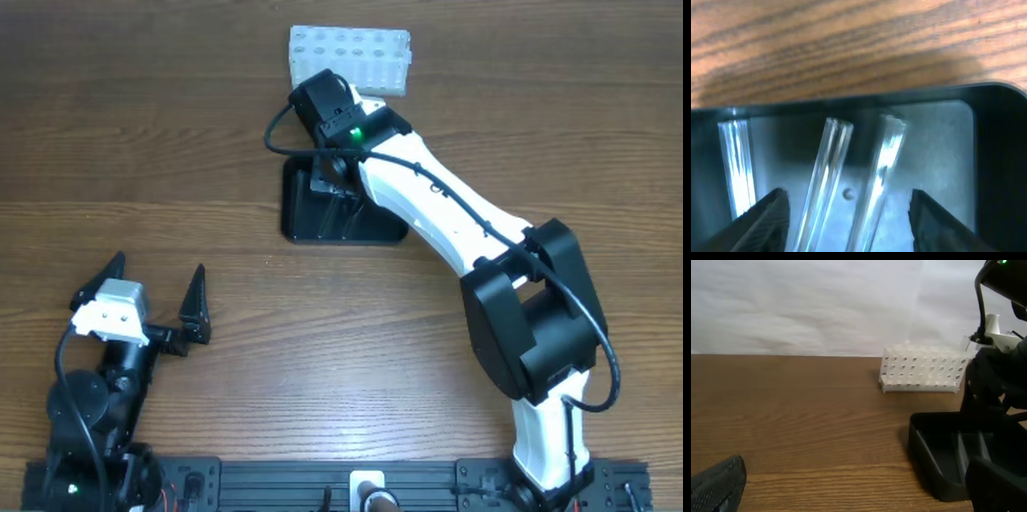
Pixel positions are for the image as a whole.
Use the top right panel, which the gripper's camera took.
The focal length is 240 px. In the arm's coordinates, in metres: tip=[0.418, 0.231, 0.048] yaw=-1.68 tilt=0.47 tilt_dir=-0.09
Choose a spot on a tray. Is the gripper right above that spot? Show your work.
Tray: pixel (1002, 178)
Spot straight below the gripper: (857, 162)
Offset right in the image: about 0.079 m
Offset up in the image: about -0.002 m
Image right, in the arm's axes = (cos(yaw), sin(yaw)) = (cos(-1.68), sin(-1.68)) = (-0.109, -0.994)
Image up, in the arm's axes = (-sin(yaw), cos(yaw)) = (0.994, -0.109)
Move = offset right * image right + offset up * image up = 0.079 * (-0.109, -0.994) + (-0.002) * (0.994, -0.109) = (-0.011, -0.078) m
New position = tip + move = (0.418, 0.231) + (-0.011, -0.078) = (0.407, 0.153) m
Distance to move = sqrt((-0.011)^2 + (-0.078)^2) = 0.079 m
Lined up (within 0.02 m)? 0.079 >= 0.02, so no
